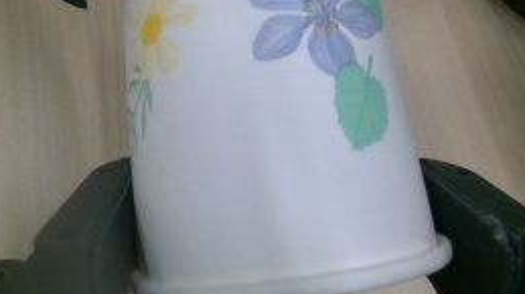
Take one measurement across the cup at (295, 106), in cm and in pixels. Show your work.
Physical size ≈ 4.2 cm
Edge pixels: (128, 113), (401, 102)
Size in the image = √((401 - 128)² + (113 - 102)²) = 273 px
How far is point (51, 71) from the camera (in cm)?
16.3
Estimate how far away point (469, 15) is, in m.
0.169
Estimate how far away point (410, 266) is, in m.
0.059
